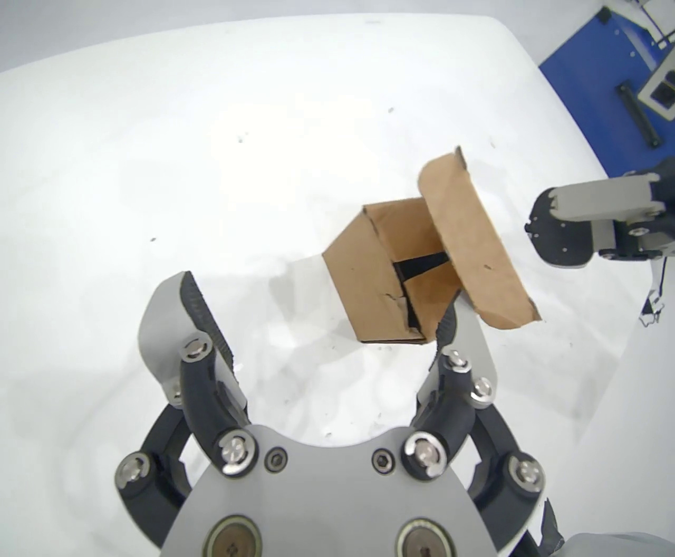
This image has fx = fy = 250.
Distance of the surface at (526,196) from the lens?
~331mm.
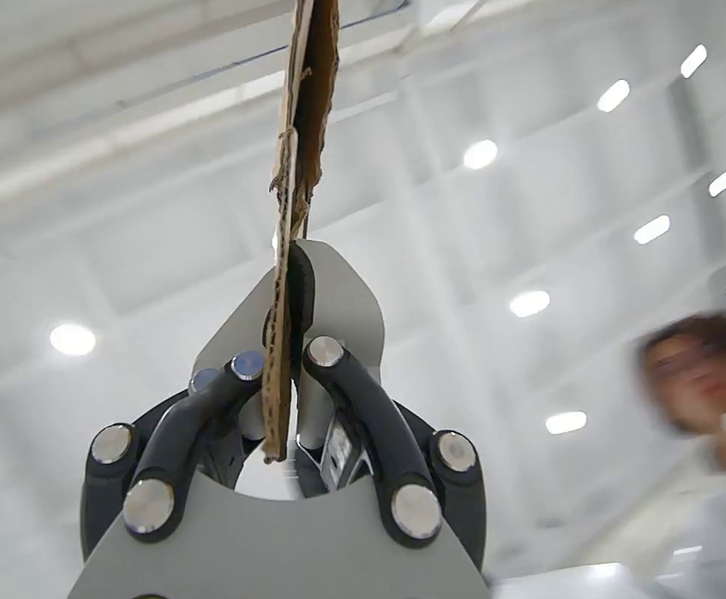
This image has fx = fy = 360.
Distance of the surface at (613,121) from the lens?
~3587mm.
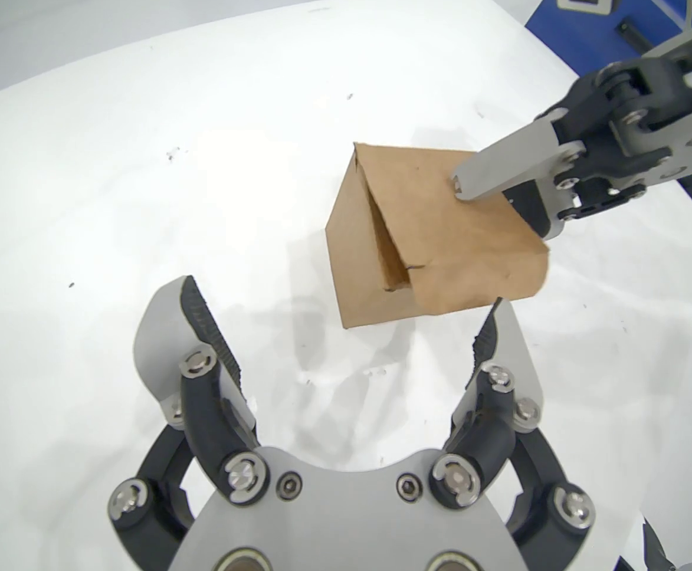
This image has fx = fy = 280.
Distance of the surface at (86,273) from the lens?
~166mm.
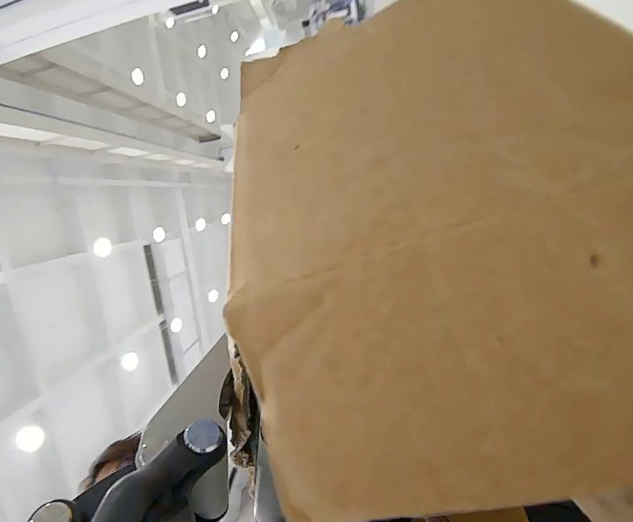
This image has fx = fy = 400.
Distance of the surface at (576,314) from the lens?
~64mm.
